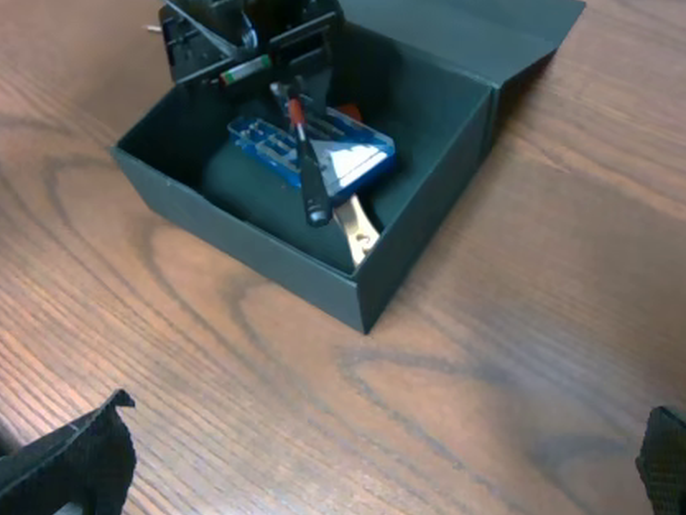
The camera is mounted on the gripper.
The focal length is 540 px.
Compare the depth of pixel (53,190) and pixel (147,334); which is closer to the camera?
Pixel (147,334).
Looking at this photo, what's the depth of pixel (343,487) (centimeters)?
31.9 cm.
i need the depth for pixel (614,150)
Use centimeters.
42.7 cm.
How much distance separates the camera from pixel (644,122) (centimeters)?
43.9 cm.
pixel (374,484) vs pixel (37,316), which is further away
Pixel (37,316).
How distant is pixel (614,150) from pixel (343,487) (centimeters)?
33.7 cm.
